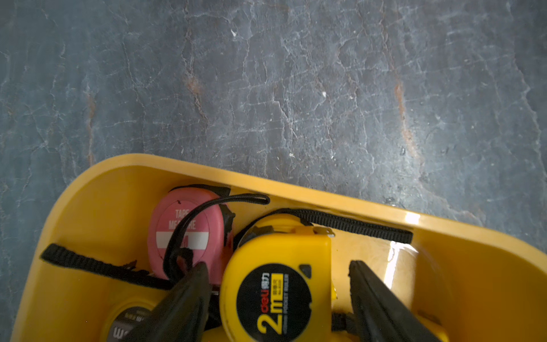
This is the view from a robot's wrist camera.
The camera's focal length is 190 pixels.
How far should the end effector advance along its axis to be level with the pink tape measure? Give it in centimetres. 2.6 cm
how much left or right till im lined up with the pink tape measure
Give it in centimetres. left 4.3 cm
